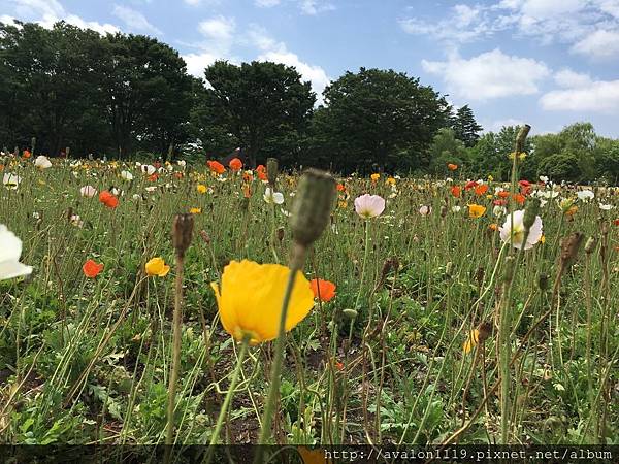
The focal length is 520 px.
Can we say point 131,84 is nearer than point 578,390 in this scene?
No

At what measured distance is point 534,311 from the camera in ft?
6.72

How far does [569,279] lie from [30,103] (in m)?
32.4

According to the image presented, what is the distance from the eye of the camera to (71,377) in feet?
5.05

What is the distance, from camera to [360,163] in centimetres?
3338

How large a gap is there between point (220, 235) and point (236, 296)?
2535 mm

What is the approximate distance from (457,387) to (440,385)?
0.30 m

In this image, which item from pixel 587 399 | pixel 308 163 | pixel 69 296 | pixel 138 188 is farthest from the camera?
pixel 308 163

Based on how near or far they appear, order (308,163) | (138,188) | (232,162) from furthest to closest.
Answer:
(308,163) > (138,188) > (232,162)

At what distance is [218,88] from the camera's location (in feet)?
106

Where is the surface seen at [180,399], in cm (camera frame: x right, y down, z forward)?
(-29, 38, 116)

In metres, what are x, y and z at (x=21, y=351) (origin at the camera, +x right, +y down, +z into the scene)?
(-0.95, 0.39, 1.70)

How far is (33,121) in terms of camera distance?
94.5 ft

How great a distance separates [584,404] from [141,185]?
298cm

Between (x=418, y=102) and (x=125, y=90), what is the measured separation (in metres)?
18.4

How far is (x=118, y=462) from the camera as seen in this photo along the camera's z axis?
1.12 m

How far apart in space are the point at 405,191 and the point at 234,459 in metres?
3.10

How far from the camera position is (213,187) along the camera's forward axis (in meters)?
3.84

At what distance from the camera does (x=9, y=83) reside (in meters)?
27.7

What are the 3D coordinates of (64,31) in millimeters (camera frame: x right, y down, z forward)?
(-14793, -12115, 31156)

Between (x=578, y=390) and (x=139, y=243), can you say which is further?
(x=139, y=243)

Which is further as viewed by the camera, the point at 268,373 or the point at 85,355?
the point at 85,355

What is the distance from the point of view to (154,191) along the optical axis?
3.74 metres
